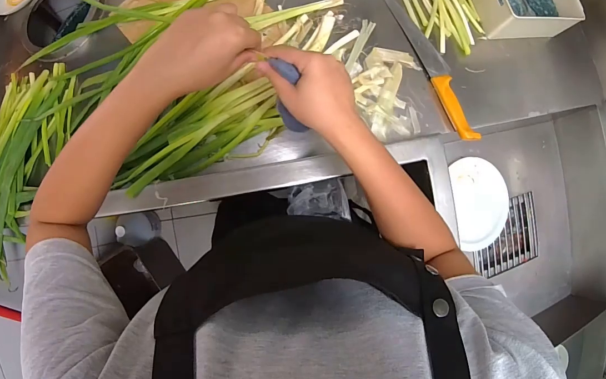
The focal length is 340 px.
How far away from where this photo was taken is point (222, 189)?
20.13 inches

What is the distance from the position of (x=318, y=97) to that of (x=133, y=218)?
106.9 cm

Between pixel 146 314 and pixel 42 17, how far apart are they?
3.267 ft

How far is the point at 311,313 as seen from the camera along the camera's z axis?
24.6 cm

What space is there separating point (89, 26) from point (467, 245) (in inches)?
38.83

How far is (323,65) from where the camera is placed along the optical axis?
0.336 metres

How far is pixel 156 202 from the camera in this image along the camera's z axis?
19.44 inches

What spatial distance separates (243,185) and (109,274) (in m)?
0.908

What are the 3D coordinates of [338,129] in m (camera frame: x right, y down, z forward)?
(0.037, -0.061, 0.345)

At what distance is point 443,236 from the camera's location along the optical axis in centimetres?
37.9

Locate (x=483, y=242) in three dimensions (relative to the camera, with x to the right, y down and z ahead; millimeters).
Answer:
(469, 146, 792)

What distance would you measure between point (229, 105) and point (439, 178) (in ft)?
1.204

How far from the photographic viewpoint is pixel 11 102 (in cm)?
48.9

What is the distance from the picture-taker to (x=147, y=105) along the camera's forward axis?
26.5cm

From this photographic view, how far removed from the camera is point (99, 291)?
0.257 metres

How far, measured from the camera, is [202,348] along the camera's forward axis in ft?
0.673

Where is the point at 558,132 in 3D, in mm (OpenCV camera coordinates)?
(784, -143, 815)
